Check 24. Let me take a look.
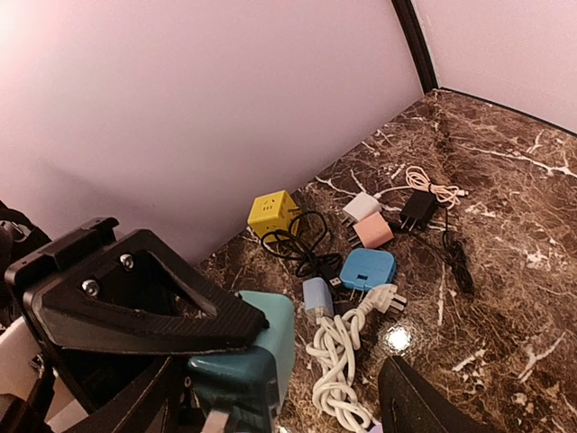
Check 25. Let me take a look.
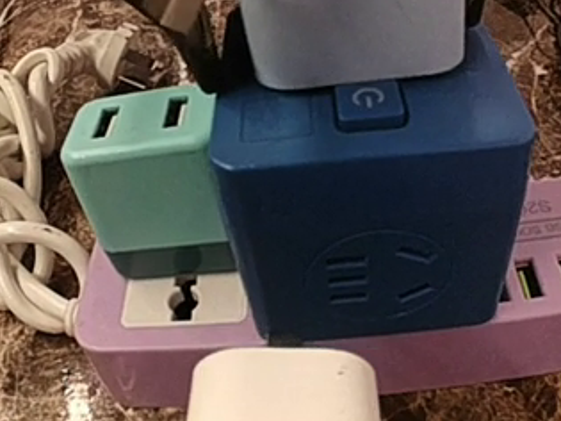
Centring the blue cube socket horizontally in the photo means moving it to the left.
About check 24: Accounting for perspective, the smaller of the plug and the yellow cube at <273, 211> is the plug.
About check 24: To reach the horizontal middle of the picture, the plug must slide left.
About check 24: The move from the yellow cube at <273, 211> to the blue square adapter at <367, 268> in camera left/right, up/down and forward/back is 12.0 cm right, 7.3 cm down and 10.0 cm back.
